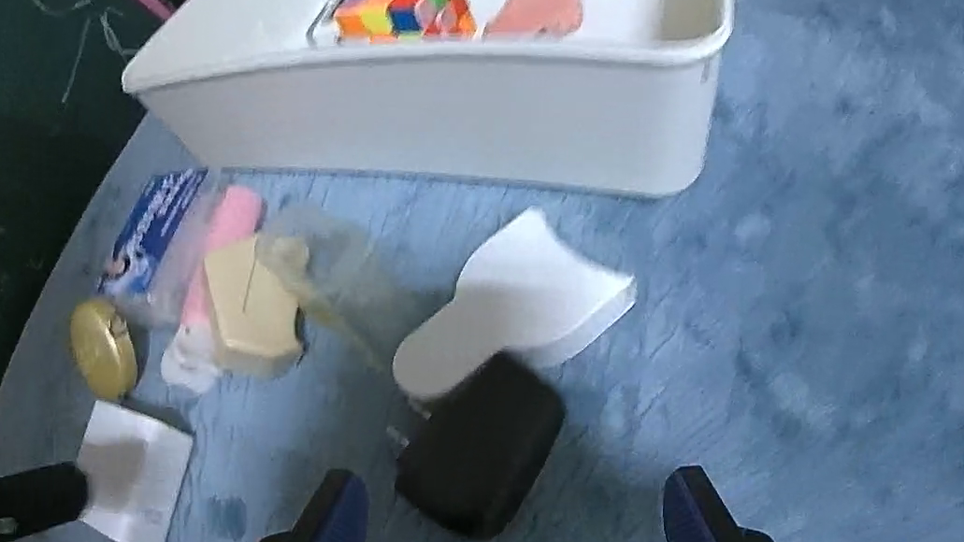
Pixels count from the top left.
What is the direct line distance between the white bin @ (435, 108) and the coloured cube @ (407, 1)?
0.093 meters.
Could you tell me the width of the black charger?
0.041 meters.
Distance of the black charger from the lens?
0.169 meters.
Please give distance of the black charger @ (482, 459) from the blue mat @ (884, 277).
0.167 meters.
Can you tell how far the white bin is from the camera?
0.209 meters.
